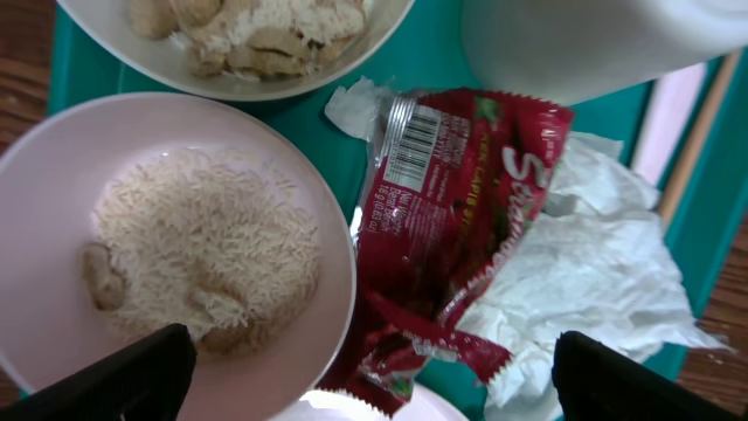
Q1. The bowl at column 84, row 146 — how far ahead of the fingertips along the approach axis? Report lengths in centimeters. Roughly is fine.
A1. 5 centimeters or so.

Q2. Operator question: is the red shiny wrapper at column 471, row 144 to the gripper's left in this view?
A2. no

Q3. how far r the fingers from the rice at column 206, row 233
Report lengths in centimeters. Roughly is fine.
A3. It's 9 centimeters.

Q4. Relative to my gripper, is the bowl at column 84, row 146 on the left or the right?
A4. Pretty sure it's left.

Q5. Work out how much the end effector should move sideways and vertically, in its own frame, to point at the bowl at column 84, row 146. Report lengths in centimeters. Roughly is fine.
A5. Shift 10 centimeters to the left and 4 centimeters up.

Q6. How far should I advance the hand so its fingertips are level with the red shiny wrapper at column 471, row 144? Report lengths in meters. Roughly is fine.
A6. Still 0.06 meters.

